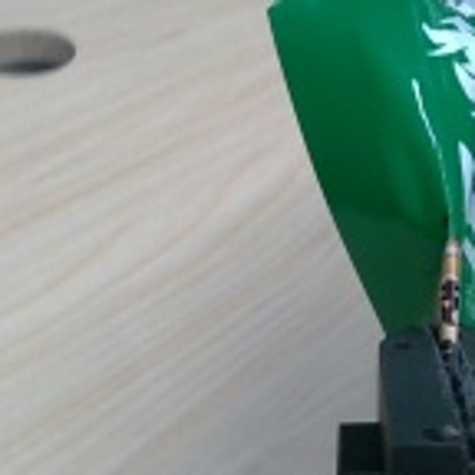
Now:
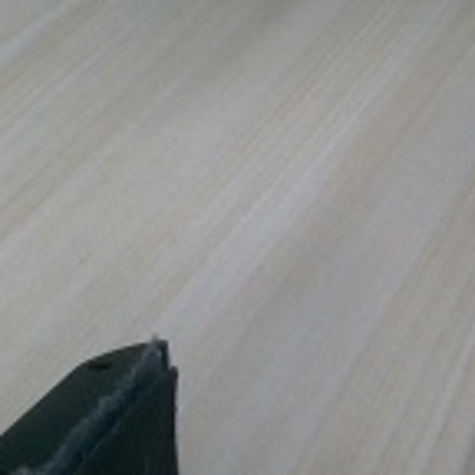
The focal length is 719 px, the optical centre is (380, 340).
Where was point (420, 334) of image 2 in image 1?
out of view
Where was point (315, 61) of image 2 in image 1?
out of view
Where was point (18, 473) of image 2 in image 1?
on the gripper
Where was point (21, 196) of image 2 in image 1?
out of view
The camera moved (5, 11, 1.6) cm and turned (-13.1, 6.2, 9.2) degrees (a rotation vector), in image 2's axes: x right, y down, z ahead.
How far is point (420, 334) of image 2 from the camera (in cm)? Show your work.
Match in image 1: out of view, so can't triangulate
Depth: about 16.1 cm
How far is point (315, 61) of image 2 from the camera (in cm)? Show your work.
Match in image 1: out of view, so can't triangulate
Depth: about 20.0 cm
